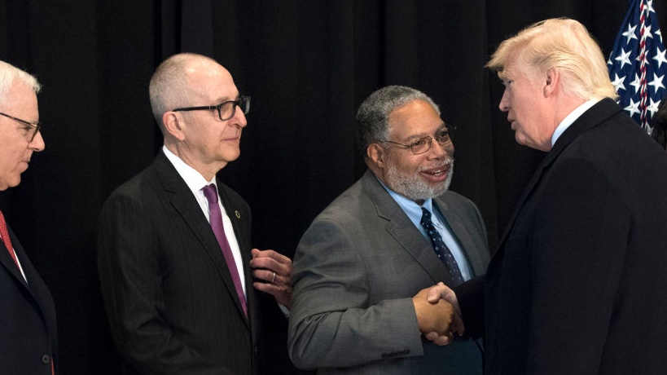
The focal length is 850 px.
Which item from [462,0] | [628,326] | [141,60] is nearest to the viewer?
[628,326]

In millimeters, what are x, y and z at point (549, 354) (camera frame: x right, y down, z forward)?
(453, 350, 1776)

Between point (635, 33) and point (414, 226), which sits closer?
point (414, 226)

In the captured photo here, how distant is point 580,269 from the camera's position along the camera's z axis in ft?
5.76

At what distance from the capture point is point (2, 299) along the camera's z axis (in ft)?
6.80

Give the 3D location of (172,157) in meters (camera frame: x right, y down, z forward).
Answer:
(-0.55, -0.10, 2.87)

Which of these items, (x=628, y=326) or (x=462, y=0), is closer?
(x=628, y=326)

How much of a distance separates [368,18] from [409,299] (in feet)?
5.34

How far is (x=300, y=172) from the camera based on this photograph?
11.6 feet

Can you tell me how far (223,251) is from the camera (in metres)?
2.82

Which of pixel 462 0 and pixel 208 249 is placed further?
pixel 462 0

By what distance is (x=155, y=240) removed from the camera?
2.62 meters

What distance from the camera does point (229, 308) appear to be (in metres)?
2.72

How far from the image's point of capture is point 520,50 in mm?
2152

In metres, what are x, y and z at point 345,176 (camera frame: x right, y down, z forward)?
(0.05, -0.05, 3.58)

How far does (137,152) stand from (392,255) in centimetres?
114

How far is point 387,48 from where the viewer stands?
3.68 metres

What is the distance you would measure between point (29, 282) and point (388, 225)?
1.09m

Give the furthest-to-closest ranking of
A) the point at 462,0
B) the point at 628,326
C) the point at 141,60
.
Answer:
the point at 462,0 → the point at 141,60 → the point at 628,326

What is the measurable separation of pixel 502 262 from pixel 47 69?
177cm

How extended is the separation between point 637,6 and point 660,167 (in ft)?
6.93

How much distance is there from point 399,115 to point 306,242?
577 mm

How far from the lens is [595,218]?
1.74 metres
